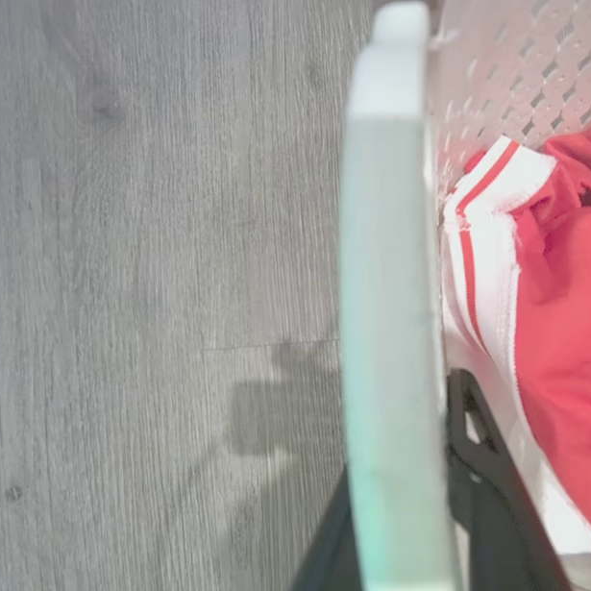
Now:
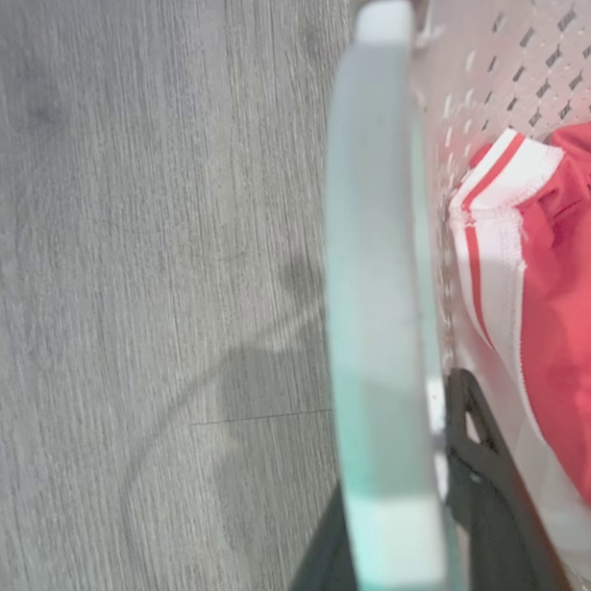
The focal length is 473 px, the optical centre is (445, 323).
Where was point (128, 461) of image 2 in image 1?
[148, 379]
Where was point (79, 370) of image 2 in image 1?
[115, 305]
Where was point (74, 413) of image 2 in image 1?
[107, 339]
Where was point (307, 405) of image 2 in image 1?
[296, 336]
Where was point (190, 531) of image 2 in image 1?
[194, 437]
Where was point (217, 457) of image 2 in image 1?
[222, 376]
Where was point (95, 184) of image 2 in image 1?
[142, 164]
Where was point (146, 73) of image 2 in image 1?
[189, 88]
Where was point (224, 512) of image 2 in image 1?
[223, 421]
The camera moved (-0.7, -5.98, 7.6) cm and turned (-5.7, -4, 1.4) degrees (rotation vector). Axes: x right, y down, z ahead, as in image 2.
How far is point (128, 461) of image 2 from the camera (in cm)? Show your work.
Match in image 1: (148, 379)
Lens distortion: too large to triangulate
Estimated depth ≈ 23.2 cm
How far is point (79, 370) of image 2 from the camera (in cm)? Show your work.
Match in image 1: (115, 305)
Lens distortion: too large to triangulate
Estimated depth ≈ 22.9 cm
